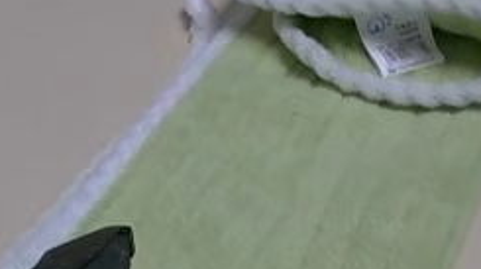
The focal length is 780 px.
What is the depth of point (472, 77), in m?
0.256
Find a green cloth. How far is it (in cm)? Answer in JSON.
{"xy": [297, 209], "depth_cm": 22.7}
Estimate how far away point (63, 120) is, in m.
0.260
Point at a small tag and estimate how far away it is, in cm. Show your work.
Position in the image: (397, 40)
Opposite edges: (365, 48), (431, 29)
Apparent span = √((431 - 365)² + (48 - 29)²) = 69 px
Actual span ≈ 2.4 cm
Distance = focal length · actual span / apparent span = 780 · 2.4 / 69 = 27.1 cm
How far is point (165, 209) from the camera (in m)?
0.230
